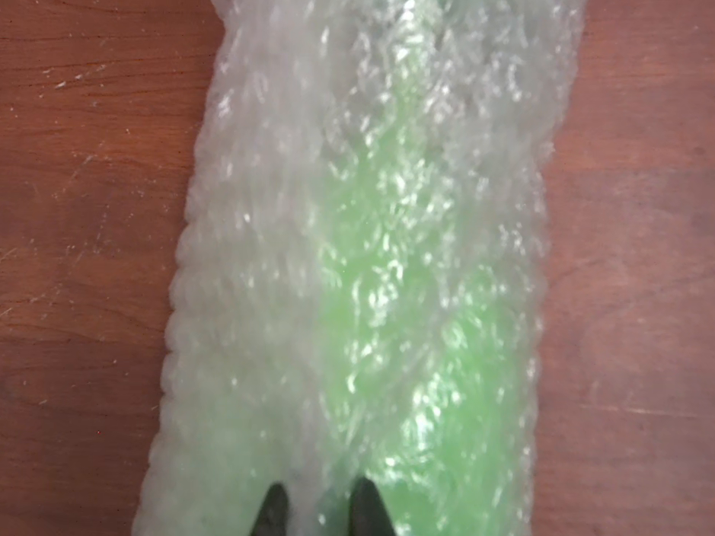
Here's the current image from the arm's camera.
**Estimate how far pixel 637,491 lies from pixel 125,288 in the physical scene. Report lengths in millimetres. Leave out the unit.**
181

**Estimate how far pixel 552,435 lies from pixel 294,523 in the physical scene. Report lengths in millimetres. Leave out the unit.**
105

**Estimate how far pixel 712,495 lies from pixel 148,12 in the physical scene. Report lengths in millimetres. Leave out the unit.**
242

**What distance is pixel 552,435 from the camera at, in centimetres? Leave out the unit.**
17.2

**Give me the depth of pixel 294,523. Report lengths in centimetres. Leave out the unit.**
9.5

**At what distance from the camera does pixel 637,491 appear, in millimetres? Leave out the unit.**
169

